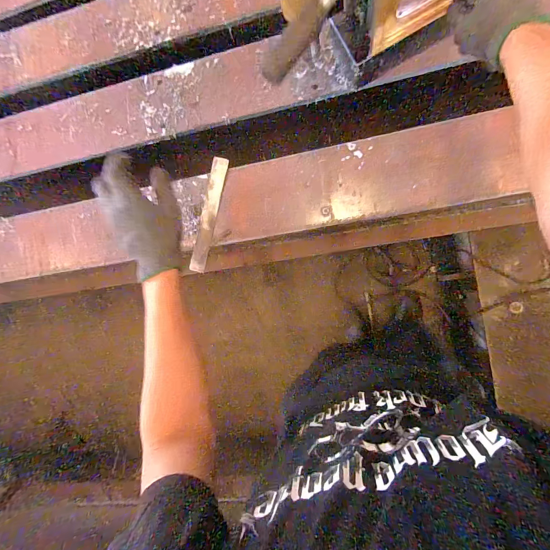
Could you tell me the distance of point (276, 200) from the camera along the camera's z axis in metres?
0.612

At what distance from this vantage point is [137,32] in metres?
0.703

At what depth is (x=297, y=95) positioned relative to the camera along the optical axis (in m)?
0.614

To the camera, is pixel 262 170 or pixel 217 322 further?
pixel 262 170

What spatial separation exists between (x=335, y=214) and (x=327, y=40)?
33.4cm

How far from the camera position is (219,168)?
623 millimetres

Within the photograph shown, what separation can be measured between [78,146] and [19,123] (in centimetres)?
19.4

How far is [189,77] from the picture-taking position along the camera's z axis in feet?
2.181

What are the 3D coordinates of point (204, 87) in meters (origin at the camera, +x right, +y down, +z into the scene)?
(-0.145, -0.393, 0.654)

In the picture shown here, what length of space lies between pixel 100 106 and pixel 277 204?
0.471 m

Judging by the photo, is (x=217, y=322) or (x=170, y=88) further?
(x=170, y=88)

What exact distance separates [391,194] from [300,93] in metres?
0.274

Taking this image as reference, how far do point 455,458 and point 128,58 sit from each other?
0.916m

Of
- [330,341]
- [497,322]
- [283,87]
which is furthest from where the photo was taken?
[283,87]

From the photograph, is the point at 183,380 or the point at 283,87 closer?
the point at 183,380

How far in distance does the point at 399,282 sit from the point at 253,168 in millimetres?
372

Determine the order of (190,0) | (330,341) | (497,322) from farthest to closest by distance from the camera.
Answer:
(190,0) → (330,341) → (497,322)

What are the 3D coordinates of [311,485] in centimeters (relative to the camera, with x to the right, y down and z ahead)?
(3.1, 17.8, 25.0)

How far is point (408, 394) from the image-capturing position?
1.199ft

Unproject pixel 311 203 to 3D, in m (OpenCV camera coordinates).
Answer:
(0.073, -0.138, 0.593)

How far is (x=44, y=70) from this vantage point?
75.2cm

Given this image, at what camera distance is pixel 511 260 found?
1.116 ft

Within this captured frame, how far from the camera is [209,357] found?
1.355 feet
